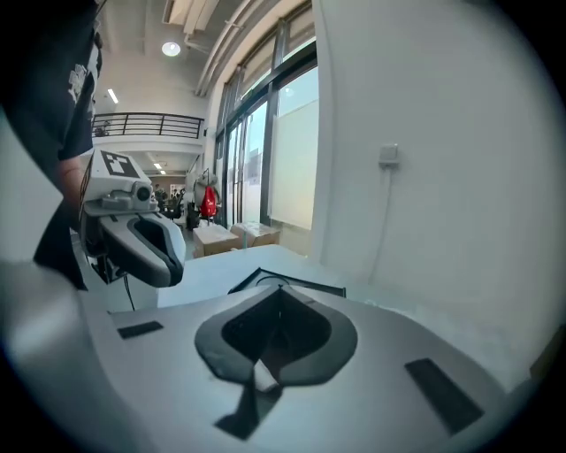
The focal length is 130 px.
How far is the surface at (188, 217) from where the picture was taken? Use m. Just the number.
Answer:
2.97
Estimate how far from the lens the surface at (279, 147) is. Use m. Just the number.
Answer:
1.41
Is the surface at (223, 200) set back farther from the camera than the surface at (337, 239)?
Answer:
Yes.
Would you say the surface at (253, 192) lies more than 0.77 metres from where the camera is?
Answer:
Yes.
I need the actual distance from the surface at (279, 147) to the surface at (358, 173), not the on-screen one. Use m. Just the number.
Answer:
1.14
